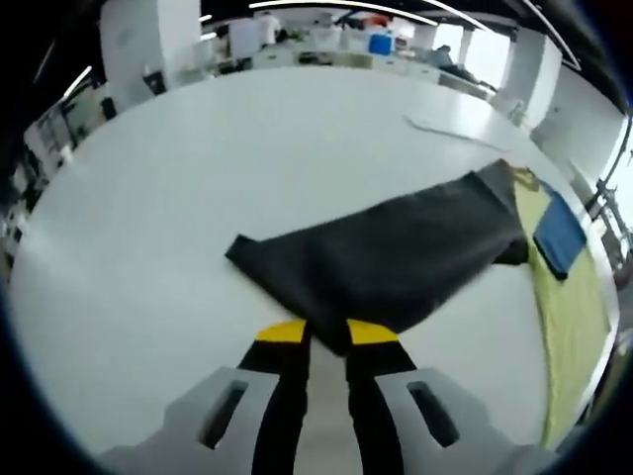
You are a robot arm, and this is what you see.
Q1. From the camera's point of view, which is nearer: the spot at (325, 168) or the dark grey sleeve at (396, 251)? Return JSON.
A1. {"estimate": "dark grey sleeve at (396, 251)"}

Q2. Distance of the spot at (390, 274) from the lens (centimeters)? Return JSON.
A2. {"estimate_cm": 13.8}

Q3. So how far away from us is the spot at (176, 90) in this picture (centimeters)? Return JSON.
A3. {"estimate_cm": 59.5}

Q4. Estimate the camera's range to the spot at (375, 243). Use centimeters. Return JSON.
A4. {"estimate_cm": 15.5}

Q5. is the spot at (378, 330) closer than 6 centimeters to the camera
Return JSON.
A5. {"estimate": false}

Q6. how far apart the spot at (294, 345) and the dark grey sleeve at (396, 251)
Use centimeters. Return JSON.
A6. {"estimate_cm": 10.2}

